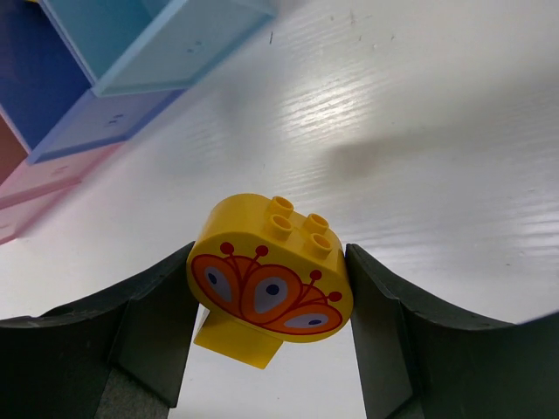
how wide would u say the yellow lego seen at 266,266 is
I need it in millimetres.
55 mm.
From the camera's point of view, which is nearer: the yellow lego seen at 266,266 or the light blue bin seen at 152,32?
The yellow lego.
What is the Euclidean distance between the yellow lego seen at 266,266 and the light blue bin seen at 152,32 (millimetres)?
105 mm.
